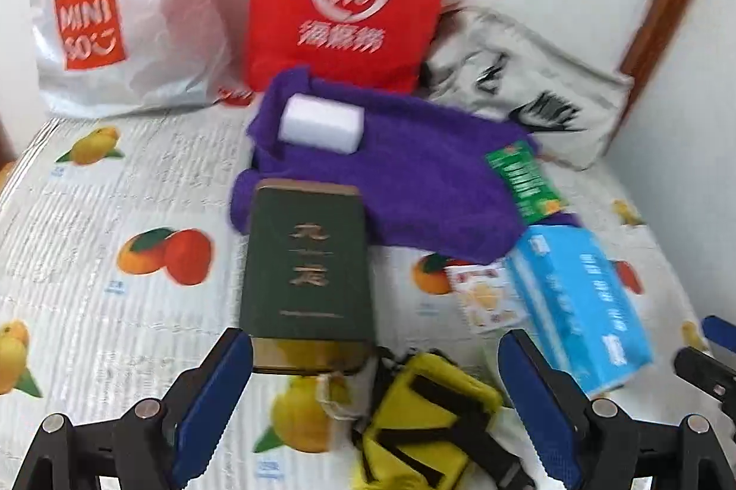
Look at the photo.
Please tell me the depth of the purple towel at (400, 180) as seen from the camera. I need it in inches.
14.8 inches

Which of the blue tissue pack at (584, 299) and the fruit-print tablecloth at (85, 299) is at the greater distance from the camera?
the blue tissue pack

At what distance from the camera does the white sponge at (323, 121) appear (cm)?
36.0 centimeters

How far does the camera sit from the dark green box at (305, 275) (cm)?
20.6 centimeters

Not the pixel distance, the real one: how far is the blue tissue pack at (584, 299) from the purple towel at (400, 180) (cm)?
21.5 centimeters

